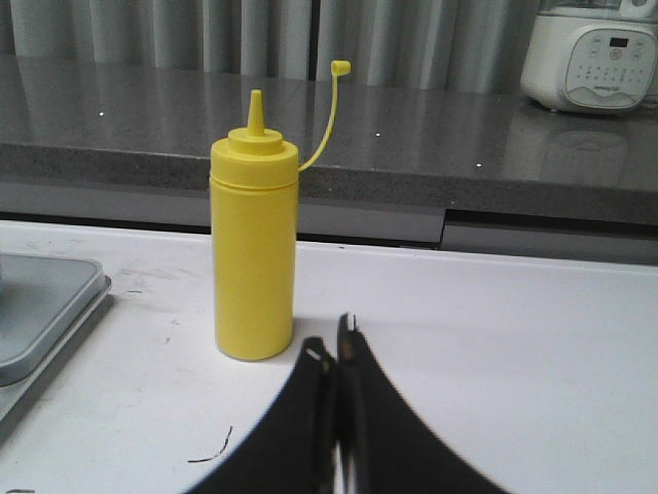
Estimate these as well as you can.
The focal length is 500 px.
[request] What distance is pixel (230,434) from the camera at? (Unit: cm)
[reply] 33.1
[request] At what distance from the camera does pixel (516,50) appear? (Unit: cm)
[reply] 110.7
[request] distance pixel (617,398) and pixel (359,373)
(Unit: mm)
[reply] 375
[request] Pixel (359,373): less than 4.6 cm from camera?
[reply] no
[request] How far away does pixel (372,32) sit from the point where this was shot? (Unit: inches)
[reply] 42.5
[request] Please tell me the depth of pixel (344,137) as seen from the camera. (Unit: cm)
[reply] 68.4
